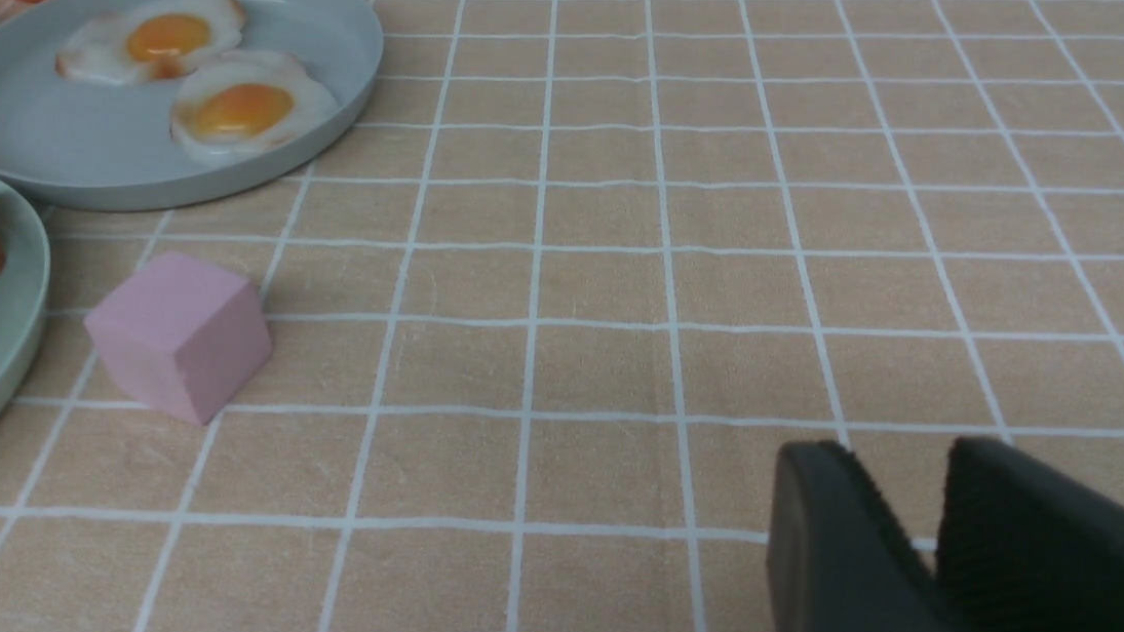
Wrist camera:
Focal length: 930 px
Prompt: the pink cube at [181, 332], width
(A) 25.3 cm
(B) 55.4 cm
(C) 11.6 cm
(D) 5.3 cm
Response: (D) 5.3 cm

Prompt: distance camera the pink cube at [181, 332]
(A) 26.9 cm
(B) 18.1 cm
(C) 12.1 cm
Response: (A) 26.9 cm

